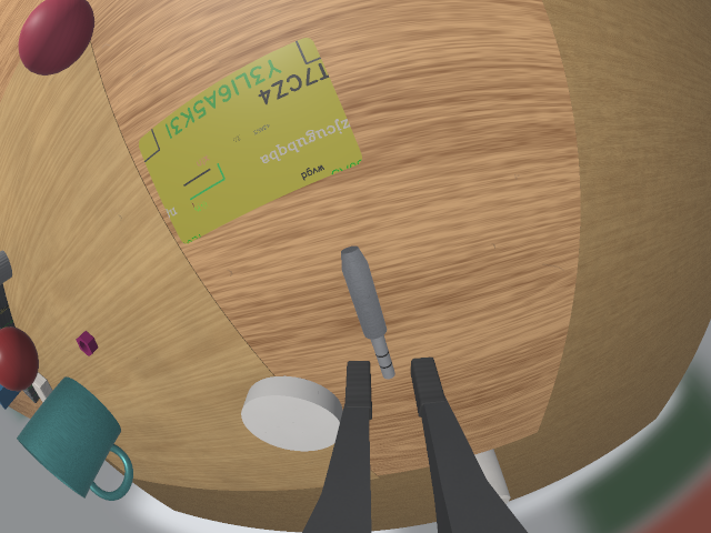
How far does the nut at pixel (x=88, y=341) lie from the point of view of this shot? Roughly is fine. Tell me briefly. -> Close to 131 millimetres.
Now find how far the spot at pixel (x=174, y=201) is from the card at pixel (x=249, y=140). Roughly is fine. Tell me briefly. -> Best guess: 43 millimetres.
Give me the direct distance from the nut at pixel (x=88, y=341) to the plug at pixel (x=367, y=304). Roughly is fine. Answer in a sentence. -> The distance is about 198 millimetres.
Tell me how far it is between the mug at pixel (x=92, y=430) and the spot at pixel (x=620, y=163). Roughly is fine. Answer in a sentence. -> That's roughly 1833 millimetres.
